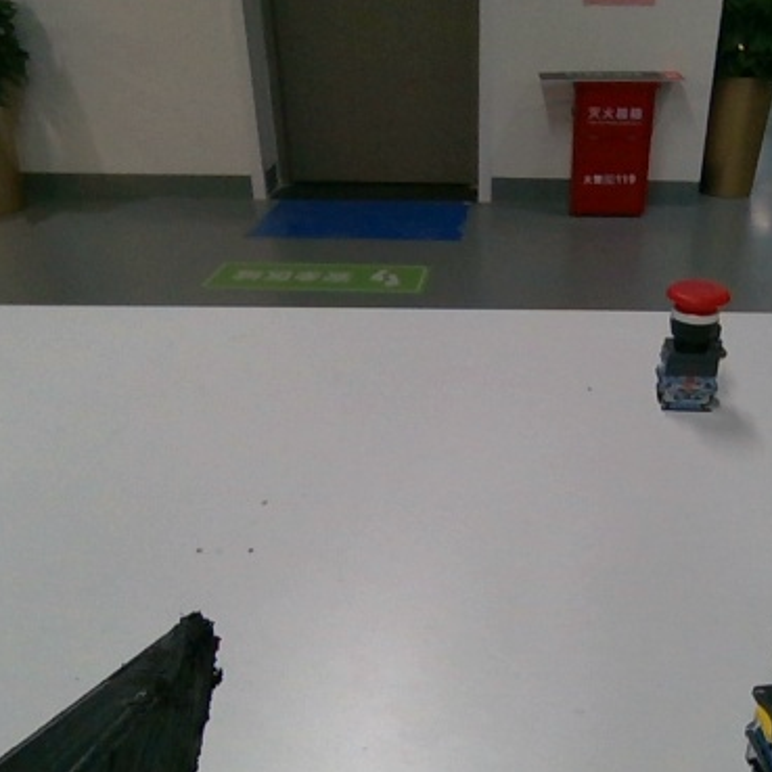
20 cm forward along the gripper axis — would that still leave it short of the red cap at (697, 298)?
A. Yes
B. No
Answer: A. Yes
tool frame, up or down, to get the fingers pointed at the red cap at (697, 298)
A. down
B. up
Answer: A. down
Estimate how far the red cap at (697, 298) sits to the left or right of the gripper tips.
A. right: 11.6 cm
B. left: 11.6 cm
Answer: A. right: 11.6 cm
